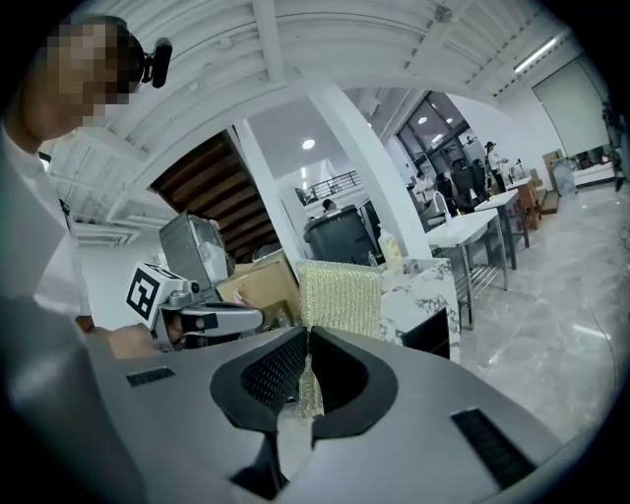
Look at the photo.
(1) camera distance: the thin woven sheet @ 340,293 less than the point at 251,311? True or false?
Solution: True
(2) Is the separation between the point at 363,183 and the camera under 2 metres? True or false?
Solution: True
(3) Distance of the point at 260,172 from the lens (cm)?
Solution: I'd estimate 120.9 centimetres.
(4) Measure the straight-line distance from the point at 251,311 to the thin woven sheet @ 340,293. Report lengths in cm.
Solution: roughly 13.0 centimetres
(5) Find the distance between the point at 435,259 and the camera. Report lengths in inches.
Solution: The depth is 24.4 inches.
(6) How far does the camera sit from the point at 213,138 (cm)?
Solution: Roughly 135.7 centimetres.
